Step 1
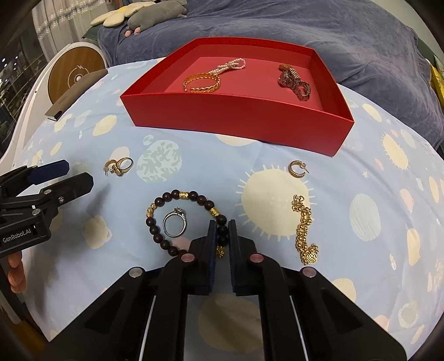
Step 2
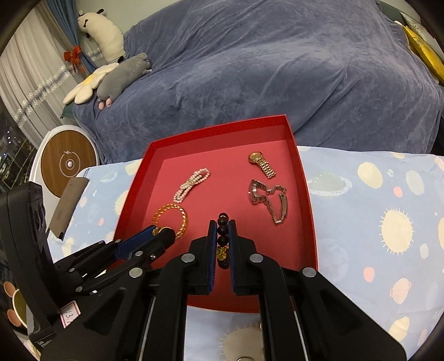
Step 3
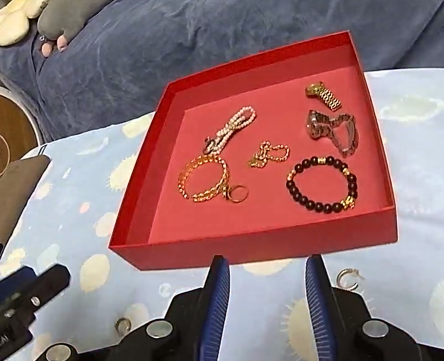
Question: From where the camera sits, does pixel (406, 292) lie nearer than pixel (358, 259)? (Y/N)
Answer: Y

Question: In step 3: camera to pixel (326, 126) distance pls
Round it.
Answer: Roughly 32 cm from the viewpoint.

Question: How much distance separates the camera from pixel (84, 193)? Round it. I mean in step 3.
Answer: Maybe 45 cm.

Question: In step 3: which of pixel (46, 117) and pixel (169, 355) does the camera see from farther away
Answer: Pixel (46, 117) is the farther one.

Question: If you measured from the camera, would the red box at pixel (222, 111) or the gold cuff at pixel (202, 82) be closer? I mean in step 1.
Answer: The red box is closest.

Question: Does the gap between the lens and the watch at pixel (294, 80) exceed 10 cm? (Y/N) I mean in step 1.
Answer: Y

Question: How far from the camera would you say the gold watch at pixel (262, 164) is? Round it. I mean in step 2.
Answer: It's 23 cm away.

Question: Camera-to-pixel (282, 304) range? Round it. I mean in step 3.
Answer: I'd estimate 24 cm.

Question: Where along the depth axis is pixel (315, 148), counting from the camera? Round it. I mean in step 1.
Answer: It's 15 cm away.

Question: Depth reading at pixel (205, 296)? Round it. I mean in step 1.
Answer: It's 10 cm away.

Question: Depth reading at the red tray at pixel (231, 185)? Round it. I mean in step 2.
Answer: Roughly 24 cm from the viewpoint.

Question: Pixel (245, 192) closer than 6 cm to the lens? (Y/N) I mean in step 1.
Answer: N

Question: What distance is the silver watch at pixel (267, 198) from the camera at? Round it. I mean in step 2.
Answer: Maybe 21 cm.

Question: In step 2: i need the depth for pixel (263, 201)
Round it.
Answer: I'd estimate 21 cm.

